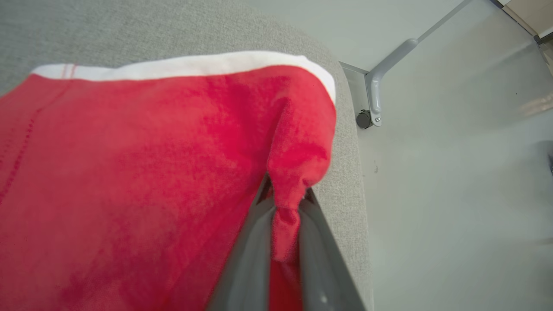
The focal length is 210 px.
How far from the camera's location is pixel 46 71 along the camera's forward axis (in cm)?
12.2

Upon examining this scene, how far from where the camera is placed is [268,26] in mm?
231

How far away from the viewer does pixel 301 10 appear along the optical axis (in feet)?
1.760

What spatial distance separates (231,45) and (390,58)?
2.160ft

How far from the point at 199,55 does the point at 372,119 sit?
0.681 metres

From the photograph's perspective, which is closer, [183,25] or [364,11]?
[183,25]

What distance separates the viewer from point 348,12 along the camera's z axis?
0.541 metres

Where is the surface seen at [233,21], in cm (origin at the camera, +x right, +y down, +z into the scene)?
(-4.3, -13.0, 20.7)

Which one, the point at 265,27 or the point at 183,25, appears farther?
the point at 265,27

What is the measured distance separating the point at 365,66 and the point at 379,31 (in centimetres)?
13.7

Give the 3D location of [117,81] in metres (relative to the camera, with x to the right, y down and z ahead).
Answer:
(-0.104, -0.047, 0.136)

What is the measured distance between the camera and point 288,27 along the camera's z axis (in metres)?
0.250

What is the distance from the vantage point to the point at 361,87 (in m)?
0.777

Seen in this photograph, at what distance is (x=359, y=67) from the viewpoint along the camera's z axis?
2.384 feet

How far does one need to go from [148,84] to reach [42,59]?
0.063 meters

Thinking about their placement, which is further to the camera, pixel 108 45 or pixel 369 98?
pixel 369 98

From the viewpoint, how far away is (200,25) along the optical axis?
0.609ft

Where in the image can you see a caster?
(363, 120)
